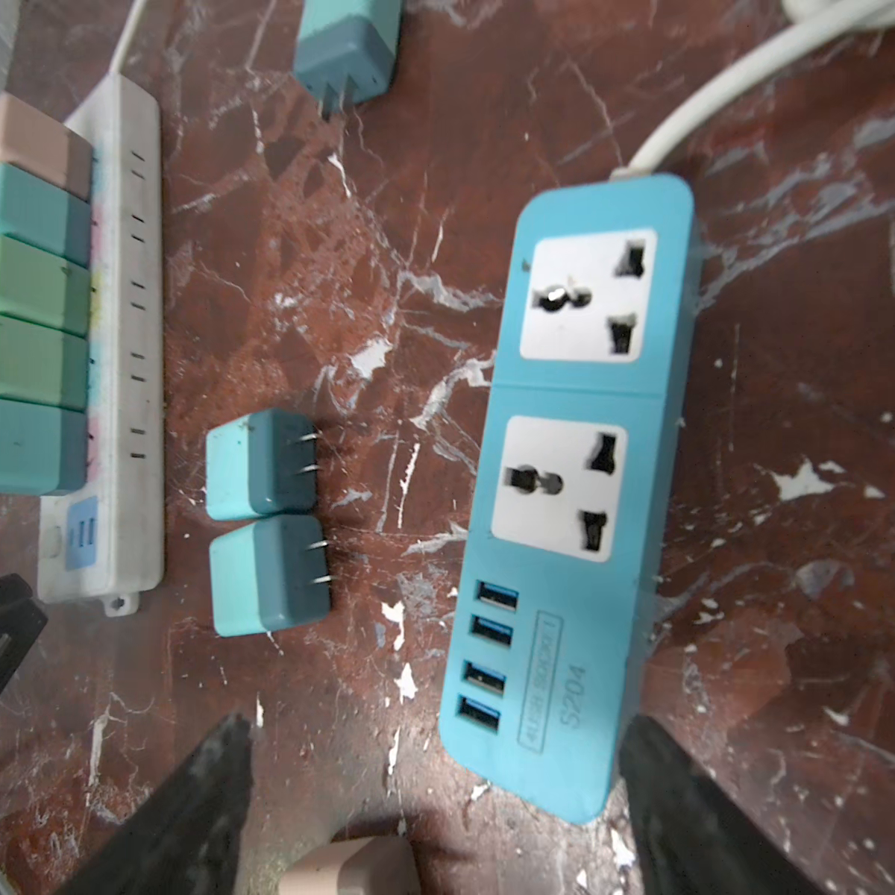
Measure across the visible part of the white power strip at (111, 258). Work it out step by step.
Actual size ~ 29.9 cm
Opposite edges: (99, 599), (119, 74)
Size in pixels = sqrt((119 - 99)**2 + (599 - 74)**2) = 525 px
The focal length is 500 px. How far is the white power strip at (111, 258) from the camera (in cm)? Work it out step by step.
Distance from the camera = focal length * actual size / size in pixels = 500 * 29.9 / 525 = 28.5 cm
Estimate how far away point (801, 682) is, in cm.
13.1
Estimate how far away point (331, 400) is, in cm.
23.0
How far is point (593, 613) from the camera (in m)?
0.130
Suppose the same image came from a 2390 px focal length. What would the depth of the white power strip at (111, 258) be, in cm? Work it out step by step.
Distance from the camera = focal length * actual size / size in pixels = 2390 * 29.9 / 525 = 136.1 cm
